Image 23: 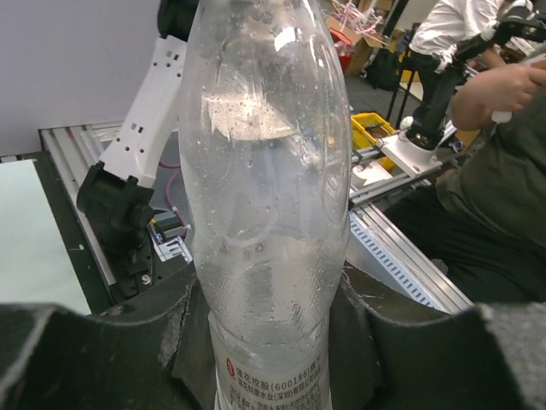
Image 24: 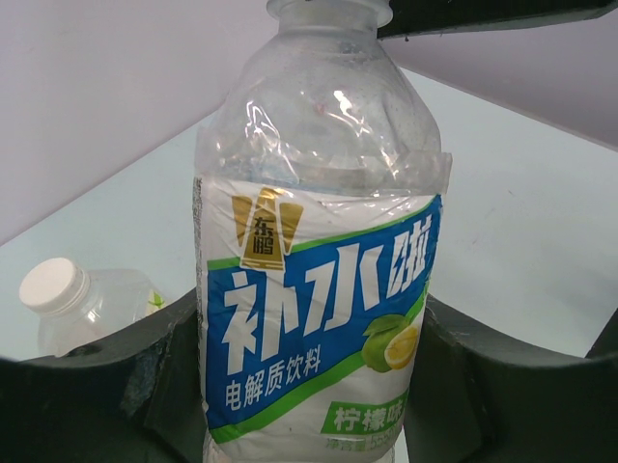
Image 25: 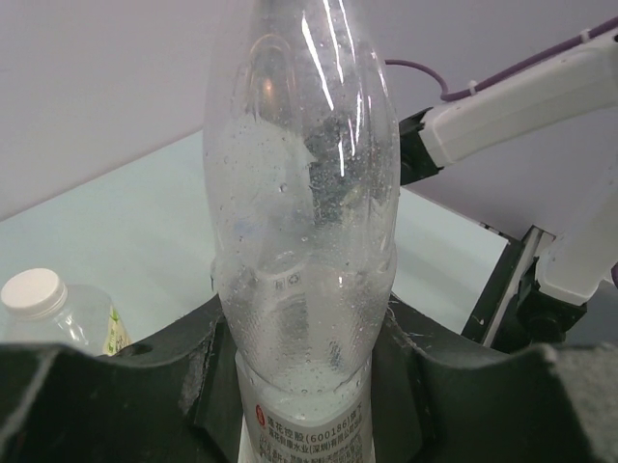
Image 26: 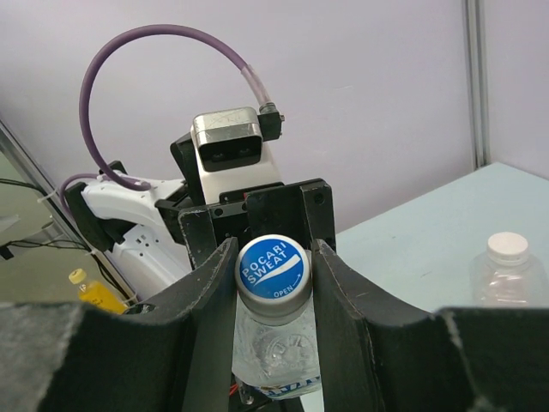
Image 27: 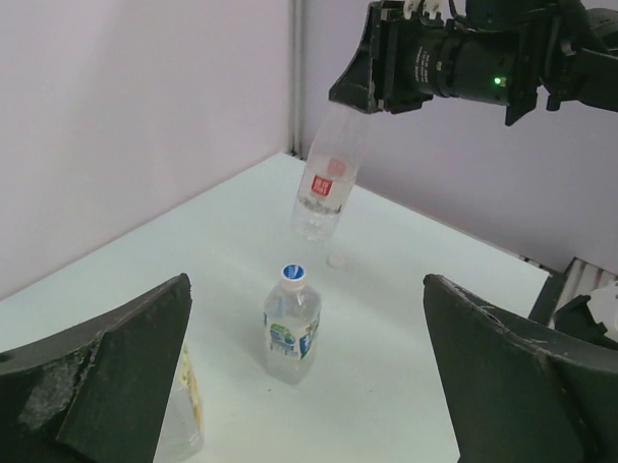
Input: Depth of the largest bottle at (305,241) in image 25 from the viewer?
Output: around 8.8cm
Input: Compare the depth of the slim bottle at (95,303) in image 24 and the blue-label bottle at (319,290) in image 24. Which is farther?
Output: the slim bottle
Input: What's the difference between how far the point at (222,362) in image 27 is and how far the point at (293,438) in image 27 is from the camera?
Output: around 8.0cm
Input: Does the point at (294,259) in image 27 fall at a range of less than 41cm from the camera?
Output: no
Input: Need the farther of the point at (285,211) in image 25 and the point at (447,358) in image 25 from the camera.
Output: the point at (285,211) in image 25
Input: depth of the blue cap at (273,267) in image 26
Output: around 12.7cm
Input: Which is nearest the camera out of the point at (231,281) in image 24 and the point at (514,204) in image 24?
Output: the point at (231,281) in image 24
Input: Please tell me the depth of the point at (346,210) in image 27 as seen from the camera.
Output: around 88.9cm
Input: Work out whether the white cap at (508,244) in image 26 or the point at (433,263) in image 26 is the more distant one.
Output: the point at (433,263) in image 26
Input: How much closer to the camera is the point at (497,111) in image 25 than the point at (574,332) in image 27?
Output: 15.6cm
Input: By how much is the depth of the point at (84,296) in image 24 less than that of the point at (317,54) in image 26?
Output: 46.8cm
